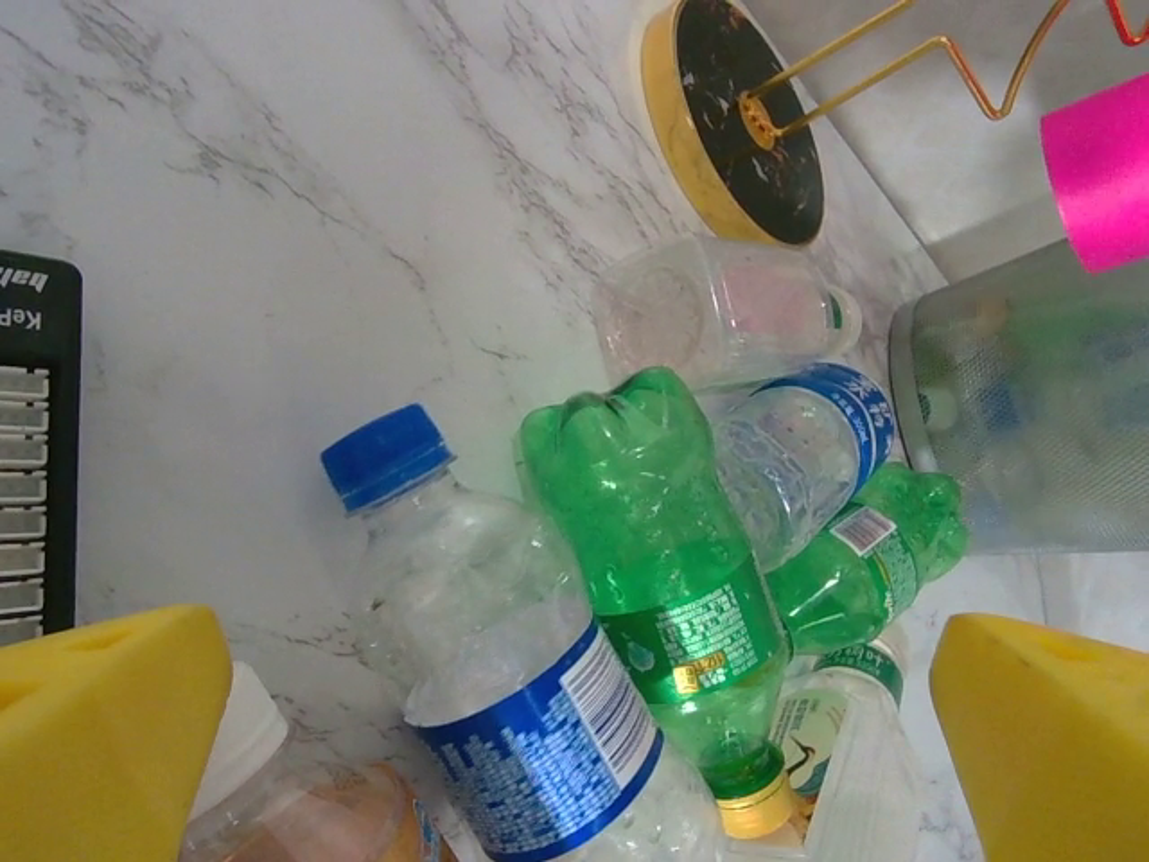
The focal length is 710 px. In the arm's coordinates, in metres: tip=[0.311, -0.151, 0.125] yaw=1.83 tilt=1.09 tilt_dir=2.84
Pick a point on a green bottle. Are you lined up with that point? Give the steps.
Green bottle: at (665, 575)
Where the gripper would land if lowered vertically: (248, 654)
Offset right in the picture ≈ 0.101 m
Offset up in the picture ≈ 0.025 m
Picture right, in the arm's axes = (cos(yaw), sin(yaw)) = (cos(1.83), sin(1.83)) = (-0.256, 0.967)
Picture up, in the arm's axes = (-sin(yaw), cos(yaw)) = (-0.967, -0.256)
Move = offset right × picture right + offset up × picture up = 0.101 × (-0.256, 0.967) + 0.025 × (-0.967, -0.256) = (-0.050, 0.091) m
Goal = tip + move = (0.311, -0.151) + (-0.050, 0.091) = (0.261, -0.060) m
Distance to move = √((-0.050)² + 0.091²) = 0.104 m
Lined up (within 0.02 m)? 0.104 ≥ 0.02, so no
